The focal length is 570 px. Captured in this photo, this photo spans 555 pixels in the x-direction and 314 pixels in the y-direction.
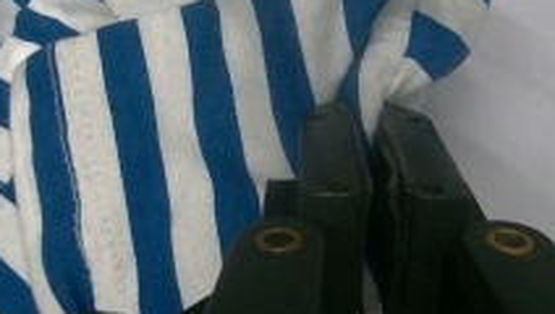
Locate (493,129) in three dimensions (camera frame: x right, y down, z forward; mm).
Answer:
(48, -6, 124)

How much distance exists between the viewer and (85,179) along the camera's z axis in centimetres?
10.2

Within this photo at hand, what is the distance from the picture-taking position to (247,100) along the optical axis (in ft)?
0.326

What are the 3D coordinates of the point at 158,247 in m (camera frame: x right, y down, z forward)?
(-0.020, 0.015, 0.099)

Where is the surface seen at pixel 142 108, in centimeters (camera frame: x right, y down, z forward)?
(-2.4, -0.9, 10.3)

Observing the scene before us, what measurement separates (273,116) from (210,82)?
0.043 feet

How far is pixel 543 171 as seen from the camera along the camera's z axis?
121 millimetres

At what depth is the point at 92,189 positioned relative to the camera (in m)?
0.101

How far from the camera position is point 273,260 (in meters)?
0.068

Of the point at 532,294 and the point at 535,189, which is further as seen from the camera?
the point at 535,189

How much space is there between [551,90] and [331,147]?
0.222 ft

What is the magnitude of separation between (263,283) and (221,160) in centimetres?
3.9

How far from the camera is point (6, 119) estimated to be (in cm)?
11.1

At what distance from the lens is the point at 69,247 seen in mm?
100

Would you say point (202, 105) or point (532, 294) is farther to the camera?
point (202, 105)

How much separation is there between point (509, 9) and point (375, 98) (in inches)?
2.27

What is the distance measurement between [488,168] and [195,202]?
2.54 inches

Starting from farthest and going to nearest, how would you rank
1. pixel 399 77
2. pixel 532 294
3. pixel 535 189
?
pixel 535 189 > pixel 399 77 > pixel 532 294

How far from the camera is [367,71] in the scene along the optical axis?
0.096 m

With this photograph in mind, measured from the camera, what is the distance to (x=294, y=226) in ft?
0.242

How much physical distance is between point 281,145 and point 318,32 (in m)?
0.020

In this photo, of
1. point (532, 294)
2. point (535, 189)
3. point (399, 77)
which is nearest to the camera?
point (532, 294)

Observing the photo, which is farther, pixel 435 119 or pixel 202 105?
pixel 435 119
